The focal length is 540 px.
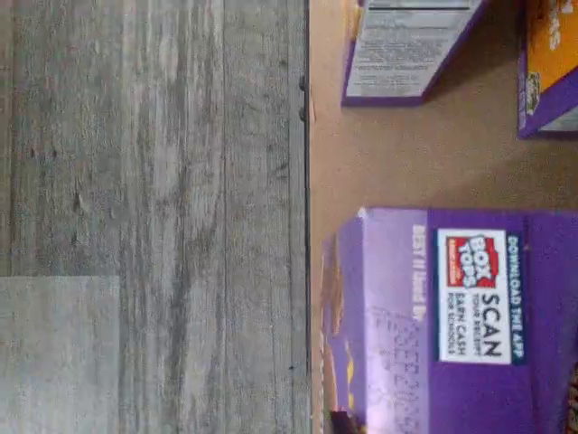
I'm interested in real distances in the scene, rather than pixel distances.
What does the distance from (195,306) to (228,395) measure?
0.218 feet

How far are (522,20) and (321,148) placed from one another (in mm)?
135

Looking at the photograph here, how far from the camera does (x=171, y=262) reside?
0.392 meters

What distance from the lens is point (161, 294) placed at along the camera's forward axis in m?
0.391

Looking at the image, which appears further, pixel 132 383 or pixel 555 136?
pixel 132 383

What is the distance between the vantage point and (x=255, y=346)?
0.388 m

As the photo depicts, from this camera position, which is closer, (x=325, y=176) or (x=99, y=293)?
(x=325, y=176)

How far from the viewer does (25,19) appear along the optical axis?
0.406 metres

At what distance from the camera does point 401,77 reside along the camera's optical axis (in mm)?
273

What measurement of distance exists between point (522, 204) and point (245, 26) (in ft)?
0.759

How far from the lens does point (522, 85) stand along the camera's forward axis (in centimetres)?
31.3

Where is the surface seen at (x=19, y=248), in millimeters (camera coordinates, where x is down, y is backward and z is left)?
(15, -395, 200)

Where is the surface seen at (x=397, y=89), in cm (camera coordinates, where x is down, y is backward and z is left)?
(-7.3, -29.1, -5.4)

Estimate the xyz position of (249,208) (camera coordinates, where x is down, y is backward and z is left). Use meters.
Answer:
(-0.013, -0.394, 0.034)

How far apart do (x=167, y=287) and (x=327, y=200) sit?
0.143 m

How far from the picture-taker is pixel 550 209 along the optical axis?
0.319 m

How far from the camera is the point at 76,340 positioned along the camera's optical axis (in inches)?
15.36

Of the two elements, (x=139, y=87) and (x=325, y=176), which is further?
(x=139, y=87)

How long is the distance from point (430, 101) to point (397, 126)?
0.078ft

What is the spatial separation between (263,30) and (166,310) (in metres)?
0.215

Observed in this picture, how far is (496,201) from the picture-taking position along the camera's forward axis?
12.61 inches
